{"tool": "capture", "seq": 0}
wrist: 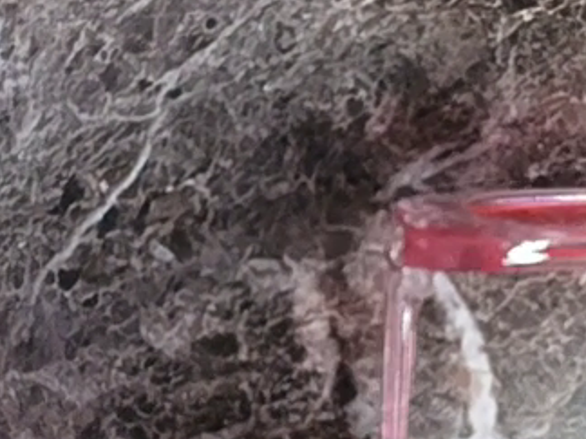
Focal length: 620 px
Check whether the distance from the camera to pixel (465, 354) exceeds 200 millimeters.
no
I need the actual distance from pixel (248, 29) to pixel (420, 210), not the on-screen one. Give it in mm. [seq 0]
Roughly 44 millimeters.
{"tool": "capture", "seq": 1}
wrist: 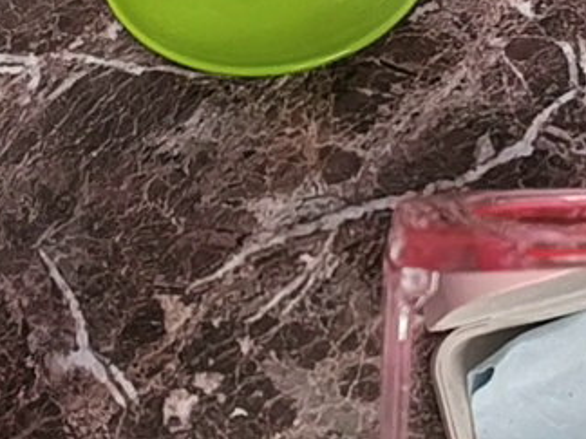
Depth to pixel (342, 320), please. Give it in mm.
228 millimeters or so.
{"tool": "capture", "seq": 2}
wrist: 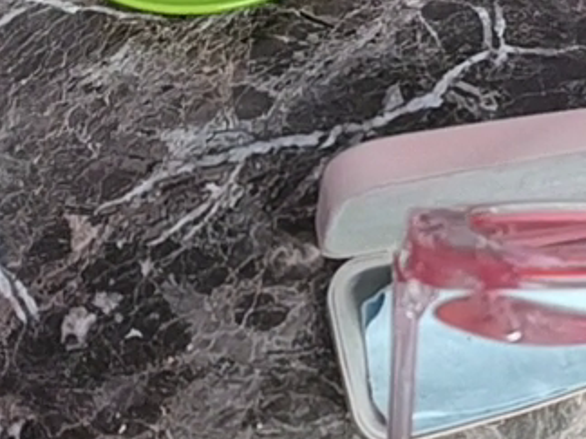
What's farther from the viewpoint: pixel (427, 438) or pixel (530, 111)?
Farther: pixel (530, 111)
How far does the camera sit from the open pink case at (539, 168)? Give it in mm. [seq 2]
Close to 171 millimeters.
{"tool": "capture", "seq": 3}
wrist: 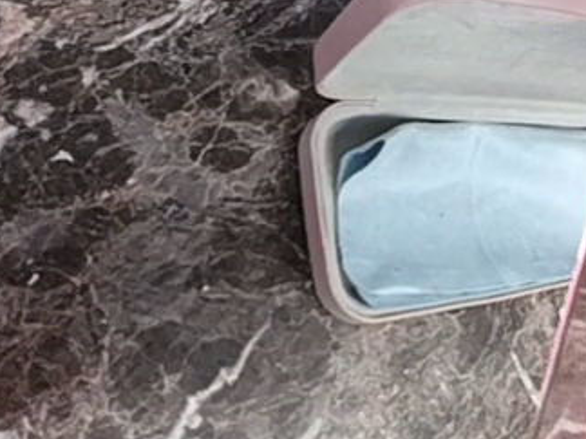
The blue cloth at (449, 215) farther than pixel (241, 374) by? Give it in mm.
I'd say 28 millimeters.
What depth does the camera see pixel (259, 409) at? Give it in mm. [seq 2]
219 millimeters.
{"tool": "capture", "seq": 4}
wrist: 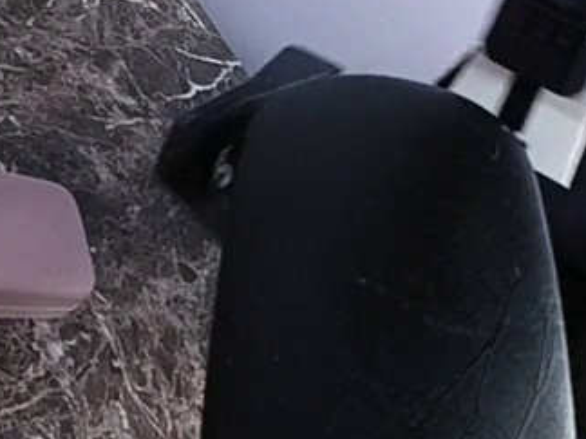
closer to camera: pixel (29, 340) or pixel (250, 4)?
Pixel (29, 340), I think.
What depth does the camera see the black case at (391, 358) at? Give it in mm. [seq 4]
Somewhere near 86 millimeters.
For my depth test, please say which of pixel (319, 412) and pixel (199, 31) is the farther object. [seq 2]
The more distant is pixel (199, 31).
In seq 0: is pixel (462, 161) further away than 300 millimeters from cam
no
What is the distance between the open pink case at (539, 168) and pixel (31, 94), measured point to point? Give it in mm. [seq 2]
They're about 202 millimeters apart.
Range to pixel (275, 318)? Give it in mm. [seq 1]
It's 230 millimeters away.
